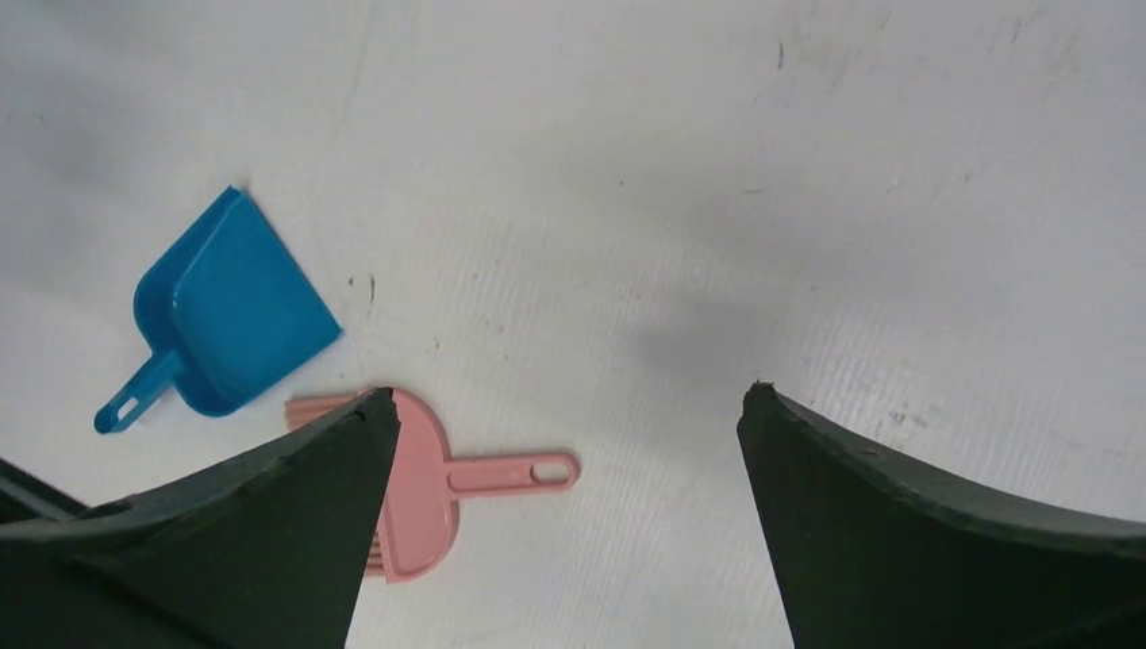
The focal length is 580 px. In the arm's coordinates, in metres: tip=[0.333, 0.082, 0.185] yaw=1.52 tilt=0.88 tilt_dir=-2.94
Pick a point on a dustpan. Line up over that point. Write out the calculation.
Dustpan: at (230, 311)
Spot straight below the gripper: (657, 342)
Offset right in the image ≈ -0.288 m
Offset up in the image ≈ 0.014 m
Image right, in the arm's axes = (cos(yaw), sin(yaw)) = (cos(1.52), sin(1.52)) = (0.051, 0.999)
Image up, in the arm's axes = (-sin(yaw), cos(yaw)) = (-0.999, 0.051)
Move = offset right · image right + offset up · image up = -0.288 · (0.051, 0.999) + 0.014 · (-0.999, 0.051) = (-0.029, -0.287) m
Goal = tip + move = (0.333, 0.082) + (-0.029, -0.287) = (0.304, -0.205) m
Distance to move = √((-0.029)² + (-0.287)²) = 0.288 m
Lined up to begin with (within 0.02 m)? 0.288 ≥ 0.02, so no
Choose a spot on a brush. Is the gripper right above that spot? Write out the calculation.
Brush: at (433, 479)
Spot straight below the gripper: (657, 342)
Offset right in the image ≈ -0.135 m
Offset up in the image ≈ -0.086 m
Image right, in the arm's axes = (cos(yaw), sin(yaw)) = (cos(1.52), sin(1.52)) = (0.051, 0.999)
Image up, in the arm's axes = (-sin(yaw), cos(yaw)) = (-0.999, 0.051)
Move = offset right · image right + offset up · image up = -0.135 · (0.051, 0.999) + (-0.086) · (-0.999, 0.051) = (0.079, -0.139) m
Goal = tip + move = (0.333, 0.082) + (0.079, -0.139) = (0.412, -0.057) m
Distance to move = √(0.079² + (-0.139)²) = 0.160 m
Lined up (within 0.02 m)? 0.160 ≥ 0.02, so no
